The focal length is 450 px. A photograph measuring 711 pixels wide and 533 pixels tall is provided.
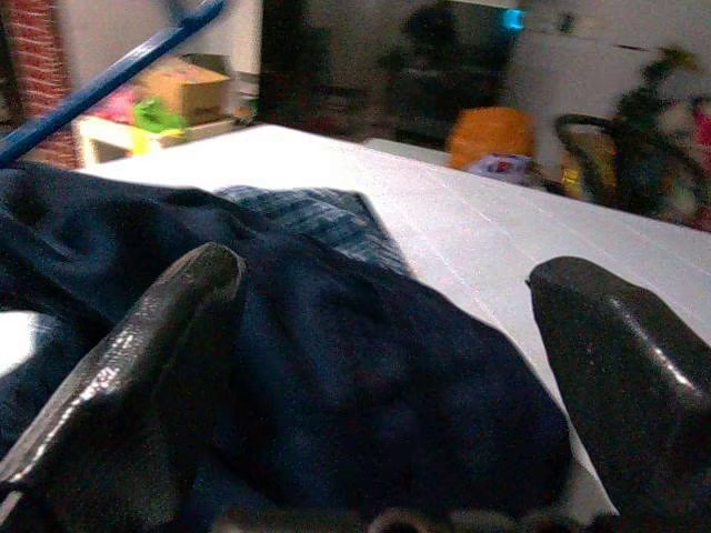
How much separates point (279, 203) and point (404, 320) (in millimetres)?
193

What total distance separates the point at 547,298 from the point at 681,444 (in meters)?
0.04

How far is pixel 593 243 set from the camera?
581mm

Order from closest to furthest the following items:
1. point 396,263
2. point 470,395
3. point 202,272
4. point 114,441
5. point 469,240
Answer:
point 114,441
point 202,272
point 470,395
point 396,263
point 469,240

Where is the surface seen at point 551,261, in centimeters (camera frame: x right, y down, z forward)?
(4.4, 0.0, 10.1)

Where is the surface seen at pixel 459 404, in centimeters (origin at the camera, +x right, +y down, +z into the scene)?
(4.0, 5.6, 17.5)

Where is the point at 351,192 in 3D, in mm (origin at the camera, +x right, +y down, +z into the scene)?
(-4, -63, 422)

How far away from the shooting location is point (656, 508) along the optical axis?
0.06 m

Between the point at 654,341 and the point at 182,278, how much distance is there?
74 mm

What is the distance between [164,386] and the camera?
63mm

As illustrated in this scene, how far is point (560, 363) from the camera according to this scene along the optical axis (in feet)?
0.30

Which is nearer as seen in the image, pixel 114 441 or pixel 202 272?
pixel 114 441

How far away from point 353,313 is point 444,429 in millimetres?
55

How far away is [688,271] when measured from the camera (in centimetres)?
55.5

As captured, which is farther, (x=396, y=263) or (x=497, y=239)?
(x=497, y=239)

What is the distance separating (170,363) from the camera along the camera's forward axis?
0.209 feet

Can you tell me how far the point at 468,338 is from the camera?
7.80 inches

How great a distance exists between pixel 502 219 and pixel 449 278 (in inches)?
8.20

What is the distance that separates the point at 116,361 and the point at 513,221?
594 mm

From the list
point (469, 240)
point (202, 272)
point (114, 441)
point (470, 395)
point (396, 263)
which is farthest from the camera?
point (469, 240)

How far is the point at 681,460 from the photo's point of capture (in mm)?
61

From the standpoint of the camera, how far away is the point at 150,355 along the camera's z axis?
0.203ft

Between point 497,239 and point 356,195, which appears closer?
point 356,195
